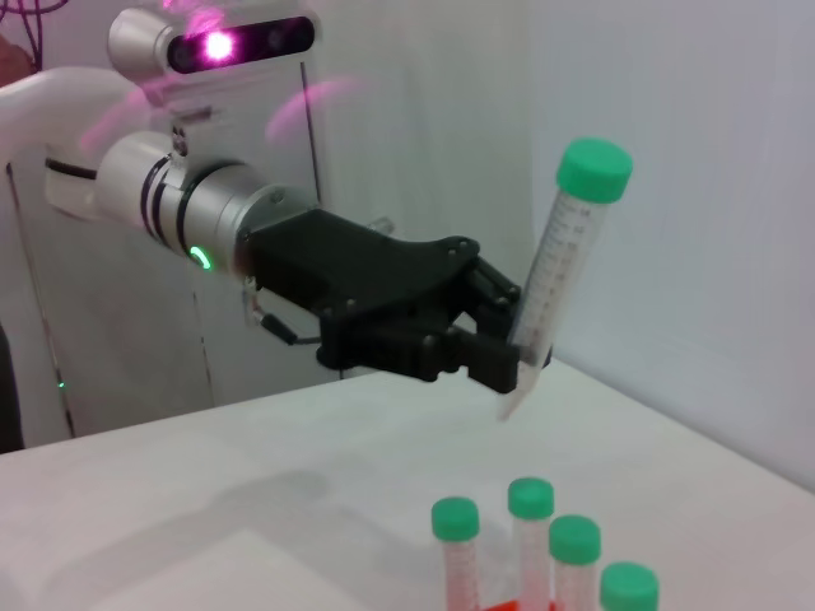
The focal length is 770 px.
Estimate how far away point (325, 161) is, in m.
2.185
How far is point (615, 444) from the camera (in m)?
0.682
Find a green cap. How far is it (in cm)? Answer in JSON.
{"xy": [629, 586], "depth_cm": 28.1}
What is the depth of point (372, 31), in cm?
170.7
